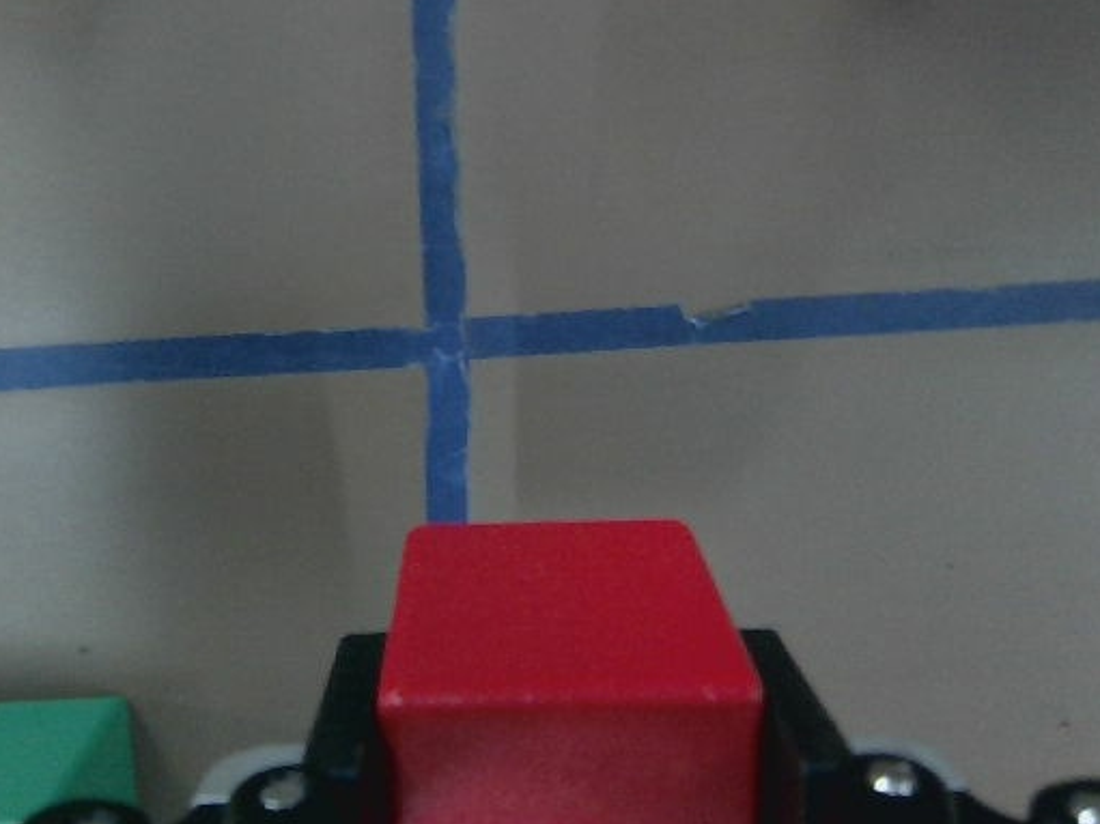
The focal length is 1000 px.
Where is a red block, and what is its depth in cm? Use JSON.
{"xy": [573, 691], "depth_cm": 12.9}
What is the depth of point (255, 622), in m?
0.24
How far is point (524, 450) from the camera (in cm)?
23.5
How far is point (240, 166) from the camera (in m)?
0.22
